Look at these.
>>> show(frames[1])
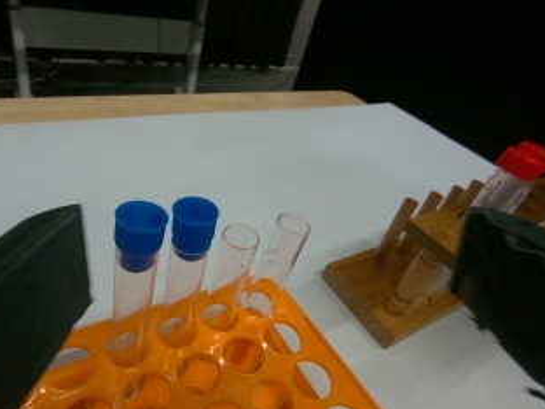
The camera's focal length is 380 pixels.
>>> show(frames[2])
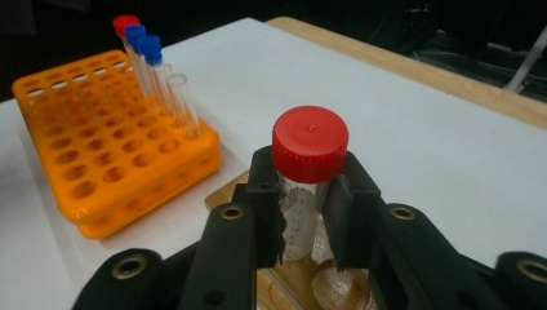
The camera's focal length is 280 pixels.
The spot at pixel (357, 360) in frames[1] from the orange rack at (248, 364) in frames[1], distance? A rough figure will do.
0.10m.
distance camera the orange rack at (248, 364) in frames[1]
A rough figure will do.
0.17m.
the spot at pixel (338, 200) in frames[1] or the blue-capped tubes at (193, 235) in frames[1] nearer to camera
The blue-capped tubes at (193, 235) in frames[1].
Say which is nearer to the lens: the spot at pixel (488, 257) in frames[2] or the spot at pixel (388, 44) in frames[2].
The spot at pixel (488, 257) in frames[2].
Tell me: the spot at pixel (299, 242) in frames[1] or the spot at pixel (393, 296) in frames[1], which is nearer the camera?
The spot at pixel (299, 242) in frames[1].
